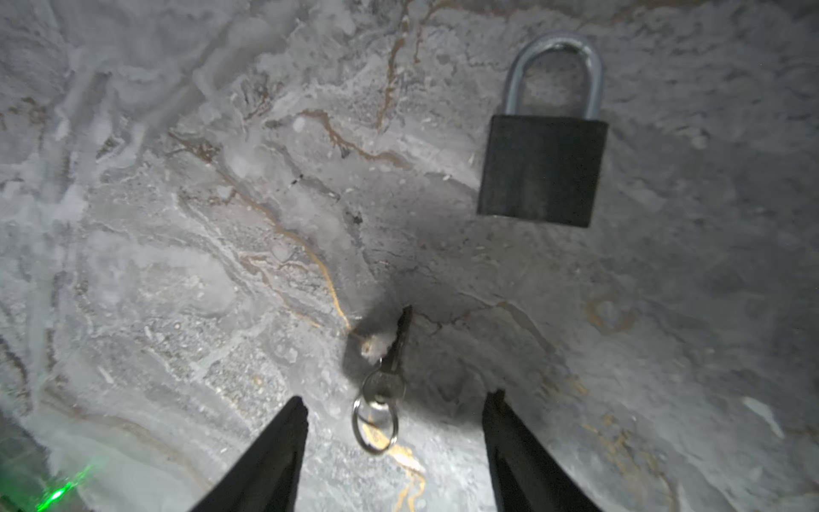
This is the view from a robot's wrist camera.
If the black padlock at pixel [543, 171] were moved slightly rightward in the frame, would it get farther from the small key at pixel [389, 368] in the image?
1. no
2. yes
2. yes
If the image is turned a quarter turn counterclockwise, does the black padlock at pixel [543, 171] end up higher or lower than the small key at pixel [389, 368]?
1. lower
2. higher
2. higher
